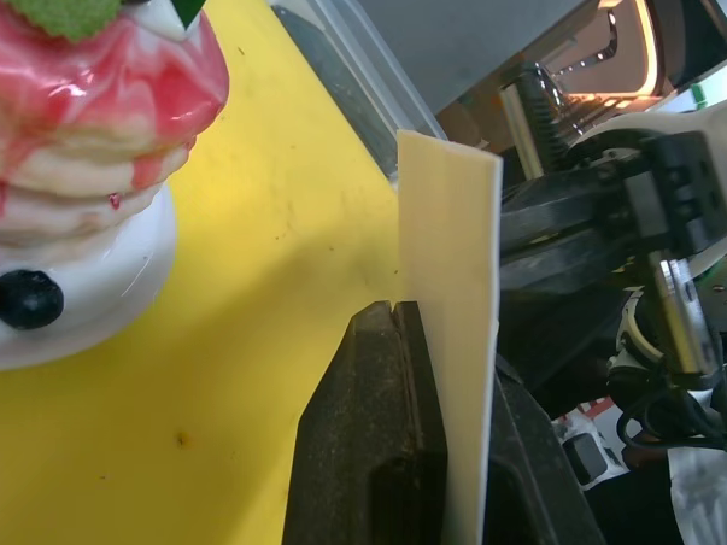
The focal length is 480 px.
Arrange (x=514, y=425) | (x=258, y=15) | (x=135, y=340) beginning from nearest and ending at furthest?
(x=514, y=425) → (x=135, y=340) → (x=258, y=15)

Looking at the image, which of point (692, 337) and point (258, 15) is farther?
point (258, 15)

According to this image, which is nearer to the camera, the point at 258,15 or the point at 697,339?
the point at 697,339

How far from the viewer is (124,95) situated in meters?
0.090

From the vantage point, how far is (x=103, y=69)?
8.5cm

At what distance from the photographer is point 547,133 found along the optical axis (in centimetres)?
16.7

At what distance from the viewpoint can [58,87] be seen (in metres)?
0.079

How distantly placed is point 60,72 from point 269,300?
0.450 ft

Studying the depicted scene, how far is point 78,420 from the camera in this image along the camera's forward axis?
11.9cm

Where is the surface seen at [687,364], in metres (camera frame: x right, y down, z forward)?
(0.099, 0.028, 0.144)

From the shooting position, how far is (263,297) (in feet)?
0.677

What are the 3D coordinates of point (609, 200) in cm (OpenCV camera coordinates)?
(7.1, -2.1, 13.7)

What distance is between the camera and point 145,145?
10.2 centimetres

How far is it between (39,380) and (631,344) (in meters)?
0.307

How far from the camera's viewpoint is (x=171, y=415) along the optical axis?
5.46 inches

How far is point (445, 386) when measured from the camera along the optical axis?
0.062 meters

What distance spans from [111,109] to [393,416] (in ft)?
0.246

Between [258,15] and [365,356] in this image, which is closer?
[365,356]

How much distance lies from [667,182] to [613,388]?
0.711 feet

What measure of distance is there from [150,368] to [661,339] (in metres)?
0.158

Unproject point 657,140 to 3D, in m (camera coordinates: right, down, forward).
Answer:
(0.084, -0.038, 0.135)

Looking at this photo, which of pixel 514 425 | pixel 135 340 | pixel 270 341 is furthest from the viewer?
pixel 270 341

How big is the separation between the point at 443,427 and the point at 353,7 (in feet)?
1.830
